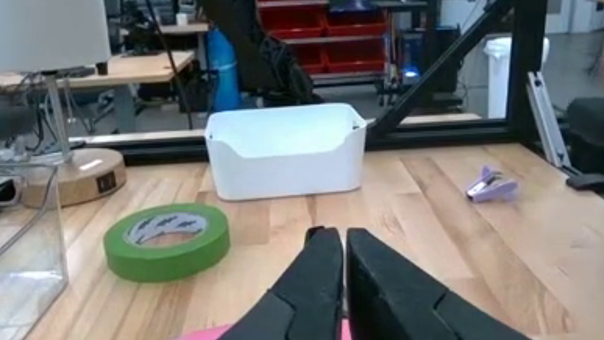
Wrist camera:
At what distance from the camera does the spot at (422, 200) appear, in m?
That's 0.59 m.

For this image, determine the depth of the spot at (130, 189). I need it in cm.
67 cm from the camera.

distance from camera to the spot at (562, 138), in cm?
It's 77 cm away.

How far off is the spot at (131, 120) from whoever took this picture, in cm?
242 cm from the camera.

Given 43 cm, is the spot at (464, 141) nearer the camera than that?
No

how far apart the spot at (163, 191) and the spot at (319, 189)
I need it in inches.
I'd say 8 in.

